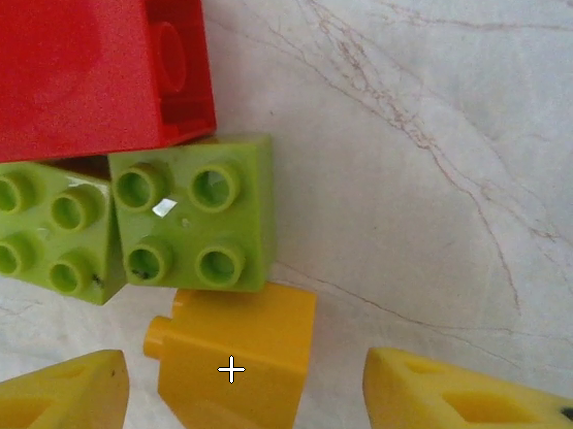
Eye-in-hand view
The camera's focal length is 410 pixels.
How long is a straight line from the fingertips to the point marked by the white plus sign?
11 millimetres.

